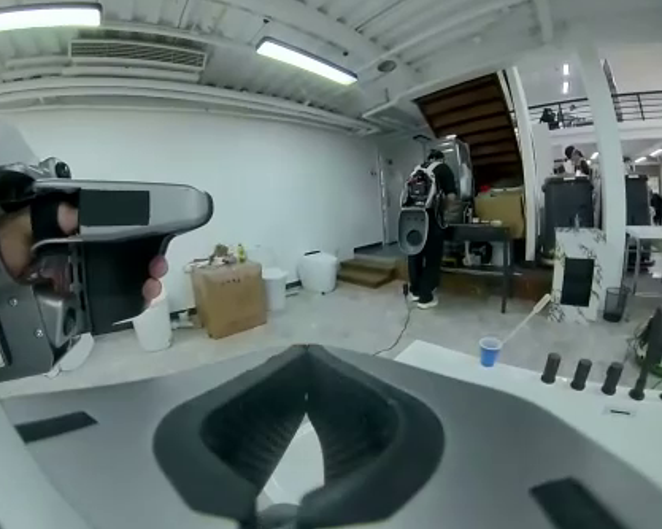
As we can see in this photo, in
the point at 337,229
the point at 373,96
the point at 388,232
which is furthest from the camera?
the point at 388,232

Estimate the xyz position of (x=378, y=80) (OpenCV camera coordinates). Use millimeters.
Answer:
(691, -2438, 2628)

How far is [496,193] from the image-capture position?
8.296 ft

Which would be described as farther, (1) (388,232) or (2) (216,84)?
(1) (388,232)

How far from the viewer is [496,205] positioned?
233.5cm

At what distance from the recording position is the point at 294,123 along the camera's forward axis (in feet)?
10.21

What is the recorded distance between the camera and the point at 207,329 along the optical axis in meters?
2.15

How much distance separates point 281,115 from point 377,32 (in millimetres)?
1641

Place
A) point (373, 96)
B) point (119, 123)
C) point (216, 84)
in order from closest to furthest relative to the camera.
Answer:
1. point (119, 123)
2. point (216, 84)
3. point (373, 96)

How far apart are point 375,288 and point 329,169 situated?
2.02 metres

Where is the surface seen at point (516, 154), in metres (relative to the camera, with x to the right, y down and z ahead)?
(3.045, -1.647, 3.111)

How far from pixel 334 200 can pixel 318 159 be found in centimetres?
72.2

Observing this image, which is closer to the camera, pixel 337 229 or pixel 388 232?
pixel 337 229

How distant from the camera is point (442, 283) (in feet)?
9.75

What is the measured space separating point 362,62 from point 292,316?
9.917ft

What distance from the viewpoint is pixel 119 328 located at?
202.2cm

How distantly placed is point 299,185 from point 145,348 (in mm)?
2766

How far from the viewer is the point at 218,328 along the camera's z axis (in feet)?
6.75

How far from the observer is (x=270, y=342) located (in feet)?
6.75

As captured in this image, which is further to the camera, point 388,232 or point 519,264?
point 388,232

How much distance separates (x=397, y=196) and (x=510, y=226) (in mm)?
2918

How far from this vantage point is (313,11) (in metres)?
1.34

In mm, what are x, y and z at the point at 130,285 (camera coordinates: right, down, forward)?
(-141, 19, 139)
